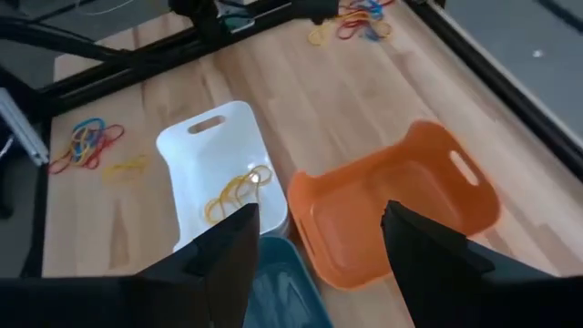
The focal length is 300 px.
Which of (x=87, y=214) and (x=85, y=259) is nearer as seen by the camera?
(x=85, y=259)

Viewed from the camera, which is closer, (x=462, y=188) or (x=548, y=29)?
(x=462, y=188)

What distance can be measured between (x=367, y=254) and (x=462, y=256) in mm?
323

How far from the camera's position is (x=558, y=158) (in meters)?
0.39

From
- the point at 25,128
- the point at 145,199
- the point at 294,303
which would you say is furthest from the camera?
the point at 25,128

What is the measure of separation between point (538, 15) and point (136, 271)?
2228 millimetres

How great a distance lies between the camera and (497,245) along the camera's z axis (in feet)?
1.16

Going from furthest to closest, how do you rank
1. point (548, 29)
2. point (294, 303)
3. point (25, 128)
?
point (548, 29), point (25, 128), point (294, 303)

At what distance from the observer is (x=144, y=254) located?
0.42m

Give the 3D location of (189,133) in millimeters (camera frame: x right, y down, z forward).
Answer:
(-160, -45, 433)

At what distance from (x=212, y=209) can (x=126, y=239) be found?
0.14m

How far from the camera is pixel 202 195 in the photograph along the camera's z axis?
444 millimetres

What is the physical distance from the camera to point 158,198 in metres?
0.46

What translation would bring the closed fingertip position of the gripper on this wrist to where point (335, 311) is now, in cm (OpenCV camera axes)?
(3.4, 15.6, 24.0)

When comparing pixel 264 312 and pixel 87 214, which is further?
pixel 87 214

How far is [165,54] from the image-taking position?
583mm

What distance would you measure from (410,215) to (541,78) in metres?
1.85

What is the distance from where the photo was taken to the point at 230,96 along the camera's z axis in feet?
1.75

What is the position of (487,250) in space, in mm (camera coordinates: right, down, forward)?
(45, 20, 69)

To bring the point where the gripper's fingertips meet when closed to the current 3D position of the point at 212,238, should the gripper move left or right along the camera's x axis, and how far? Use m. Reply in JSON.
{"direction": "left", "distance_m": 0.032}

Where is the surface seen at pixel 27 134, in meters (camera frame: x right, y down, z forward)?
(-0.476, -0.053, 0.516)

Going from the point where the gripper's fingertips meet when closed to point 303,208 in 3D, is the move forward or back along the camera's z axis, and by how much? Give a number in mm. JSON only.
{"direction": "forward", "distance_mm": 273}

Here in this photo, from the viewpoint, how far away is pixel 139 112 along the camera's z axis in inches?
21.71

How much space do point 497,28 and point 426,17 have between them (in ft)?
4.94

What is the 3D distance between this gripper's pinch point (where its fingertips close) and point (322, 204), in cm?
30.1

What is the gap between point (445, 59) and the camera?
494 mm

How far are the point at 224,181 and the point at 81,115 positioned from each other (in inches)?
14.14
